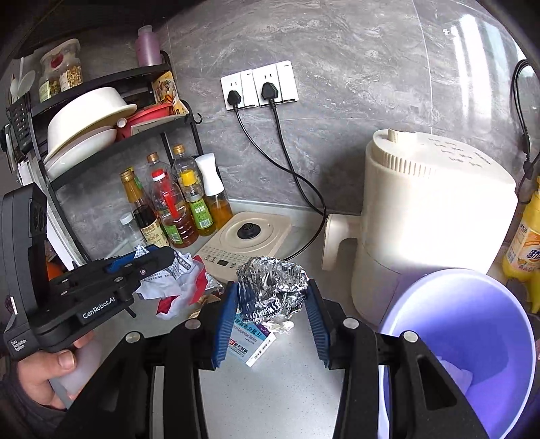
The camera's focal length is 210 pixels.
what depth is the surface at (x=300, y=103) at
Answer in inches. Number only.
=> 13.9
what depth is the surface at (x=226, y=402) at
Answer in inches. Number only.
=> 8.5
what depth is the surface at (x=222, y=172) at
Answer in inches. Number only.
=> 22.0
what depth is the surface at (x=212, y=93) at
Answer in inches. Number only.
=> 16.3
what depth is the surface at (x=306, y=55) at
Answer in inches. Number only.
=> 11.0
what depth is the surface at (x=234, y=392) at
Answer in inches. Number only.
=> 9.0
